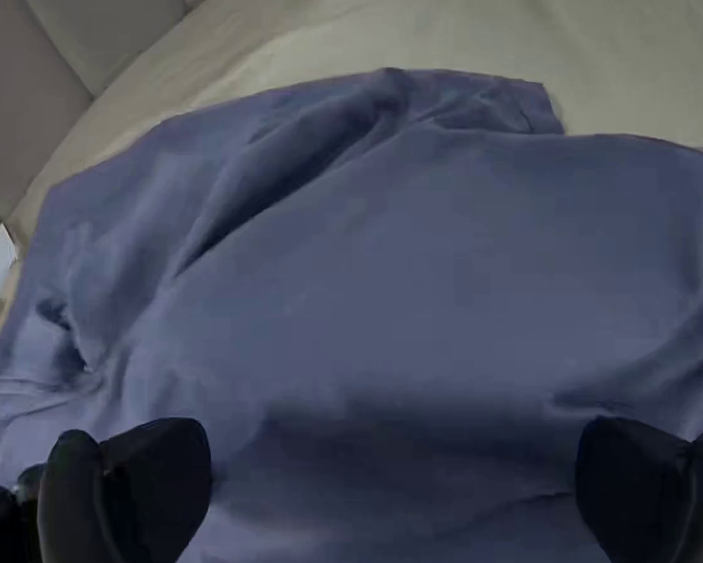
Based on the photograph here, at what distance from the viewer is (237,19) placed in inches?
11.02

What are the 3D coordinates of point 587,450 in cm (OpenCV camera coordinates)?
(6.3, 4.9, 7.9)

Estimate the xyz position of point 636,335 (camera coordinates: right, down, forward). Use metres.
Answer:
(0.088, 0.019, 0.089)

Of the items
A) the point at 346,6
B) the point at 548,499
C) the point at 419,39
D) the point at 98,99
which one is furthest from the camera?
the point at 98,99

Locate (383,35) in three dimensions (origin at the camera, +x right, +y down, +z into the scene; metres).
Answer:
(0.018, -0.166, 0.207)

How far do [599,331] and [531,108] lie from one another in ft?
0.37

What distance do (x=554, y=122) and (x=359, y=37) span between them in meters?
0.15

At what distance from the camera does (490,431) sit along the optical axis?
0.09 metres

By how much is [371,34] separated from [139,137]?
178 mm

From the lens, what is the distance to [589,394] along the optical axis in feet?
0.29

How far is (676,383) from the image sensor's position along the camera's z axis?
81 millimetres

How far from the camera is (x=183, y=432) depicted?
86 mm

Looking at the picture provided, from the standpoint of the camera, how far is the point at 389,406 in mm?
102

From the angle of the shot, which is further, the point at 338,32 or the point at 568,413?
the point at 338,32

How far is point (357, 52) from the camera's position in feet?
0.67

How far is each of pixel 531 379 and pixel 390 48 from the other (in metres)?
0.21

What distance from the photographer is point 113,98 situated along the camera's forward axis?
0.28 metres

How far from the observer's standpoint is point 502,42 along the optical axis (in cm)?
18.0

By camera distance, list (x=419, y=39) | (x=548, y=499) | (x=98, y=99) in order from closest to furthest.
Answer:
(x=548, y=499), (x=419, y=39), (x=98, y=99)

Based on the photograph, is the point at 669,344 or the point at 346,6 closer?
the point at 669,344

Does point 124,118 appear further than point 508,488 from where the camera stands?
Yes

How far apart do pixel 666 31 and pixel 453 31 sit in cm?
18.3

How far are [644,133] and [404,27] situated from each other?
170 mm
